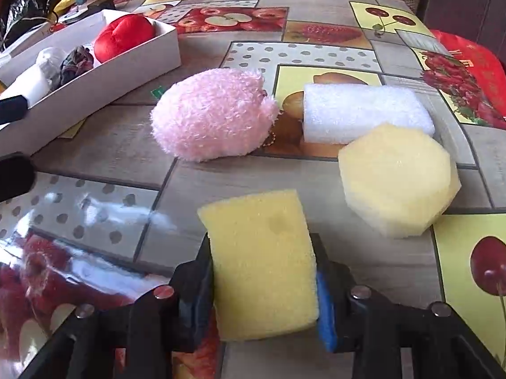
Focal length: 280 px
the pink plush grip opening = 0.051 m
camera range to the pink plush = 0.143 m
